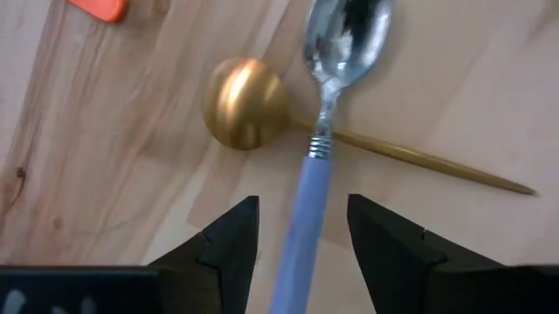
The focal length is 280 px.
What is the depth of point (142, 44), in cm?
12.0
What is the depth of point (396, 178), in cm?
14.4
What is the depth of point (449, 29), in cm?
12.6
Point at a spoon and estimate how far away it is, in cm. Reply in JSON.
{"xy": [247, 117], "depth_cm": 11.7}
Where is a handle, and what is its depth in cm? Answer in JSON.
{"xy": [292, 288], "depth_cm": 12.0}
